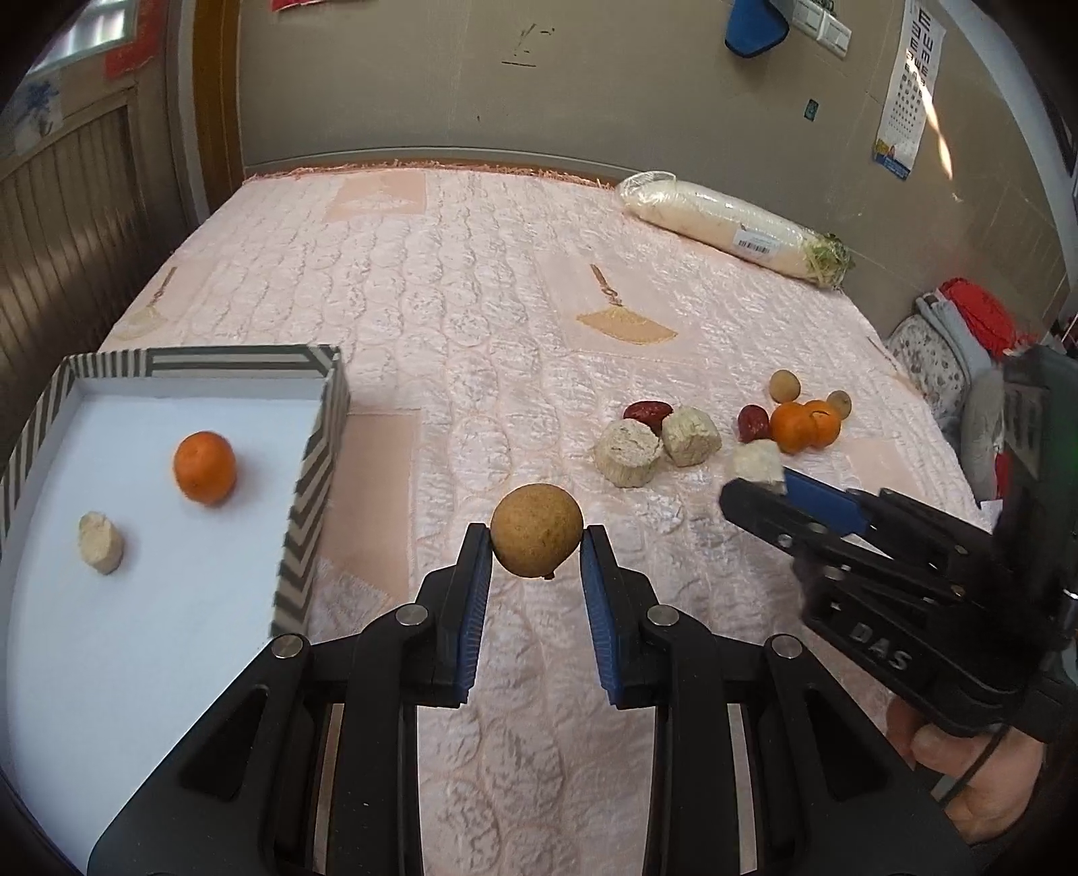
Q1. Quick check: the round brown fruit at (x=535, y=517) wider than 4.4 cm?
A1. No.

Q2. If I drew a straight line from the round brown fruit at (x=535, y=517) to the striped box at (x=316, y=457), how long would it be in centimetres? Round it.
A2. 9

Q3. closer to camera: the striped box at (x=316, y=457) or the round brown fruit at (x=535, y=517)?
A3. round brown fruit

